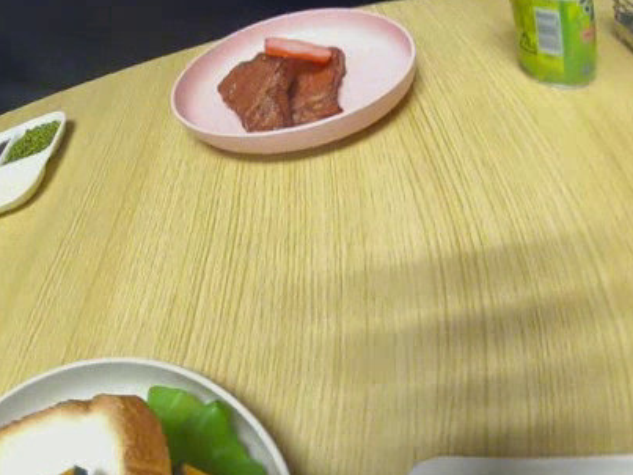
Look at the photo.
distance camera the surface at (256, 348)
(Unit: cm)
26.2
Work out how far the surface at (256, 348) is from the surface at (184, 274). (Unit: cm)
8.3
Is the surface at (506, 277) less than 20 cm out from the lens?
no
